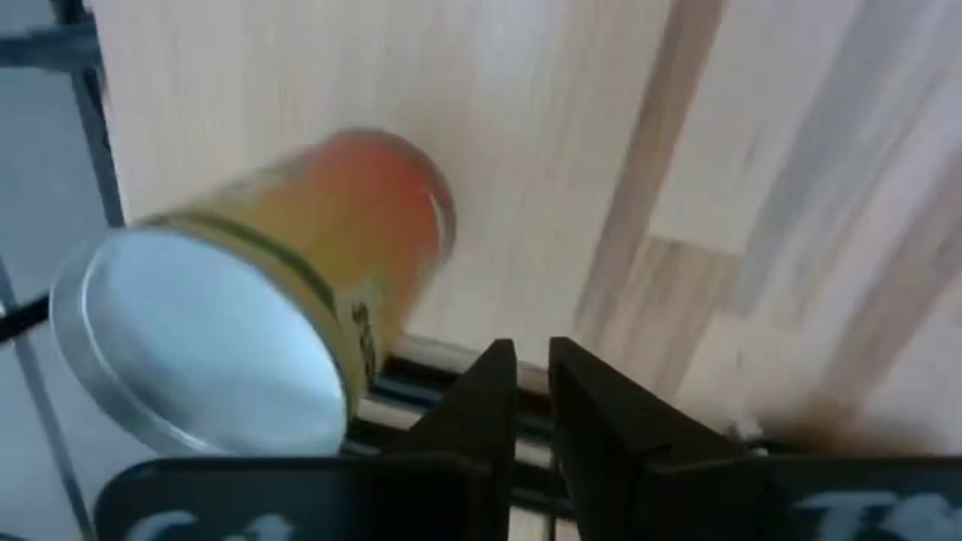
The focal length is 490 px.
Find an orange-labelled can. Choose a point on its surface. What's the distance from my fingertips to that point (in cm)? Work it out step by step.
Where the fingertips would meet: at (530, 360), depth ≈ 11.0 cm
Orange-labelled can: at (271, 314), depth ≈ 9.8 cm
Forward = object depth - fingertip depth = 9.8 - 11.0 = -1.2 cm
Right of the fingertips ≈ -5.3 cm
Down from the fingertips ≈ -1.1 cm
Distance = √(forward² + right² + down²) = √((-1.2)² + (-5.3)² + (-1.1)²) = 5.5 cm
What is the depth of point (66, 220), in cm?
115.7
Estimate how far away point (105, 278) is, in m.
0.10
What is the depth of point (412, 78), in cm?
16.6
